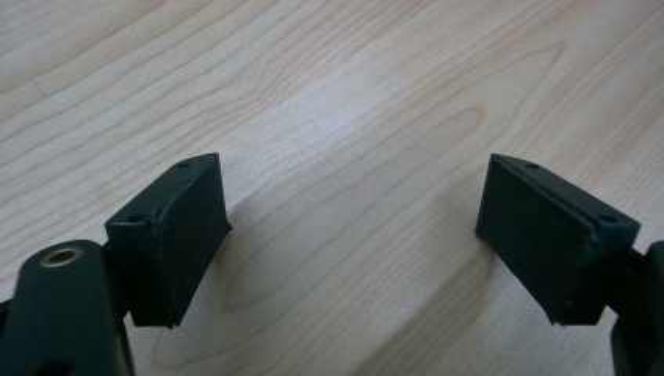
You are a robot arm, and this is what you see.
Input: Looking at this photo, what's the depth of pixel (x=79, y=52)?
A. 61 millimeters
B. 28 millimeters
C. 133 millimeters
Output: C. 133 millimeters
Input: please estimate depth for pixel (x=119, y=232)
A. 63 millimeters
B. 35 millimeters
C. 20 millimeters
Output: A. 63 millimeters
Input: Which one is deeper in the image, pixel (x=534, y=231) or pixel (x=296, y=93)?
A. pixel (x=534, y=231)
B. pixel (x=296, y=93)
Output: B. pixel (x=296, y=93)
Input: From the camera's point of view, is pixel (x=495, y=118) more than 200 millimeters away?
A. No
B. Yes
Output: A. No
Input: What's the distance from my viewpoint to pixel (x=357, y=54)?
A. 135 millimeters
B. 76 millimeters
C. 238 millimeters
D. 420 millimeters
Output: A. 135 millimeters
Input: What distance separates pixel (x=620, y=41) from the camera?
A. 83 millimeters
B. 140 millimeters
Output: B. 140 millimeters
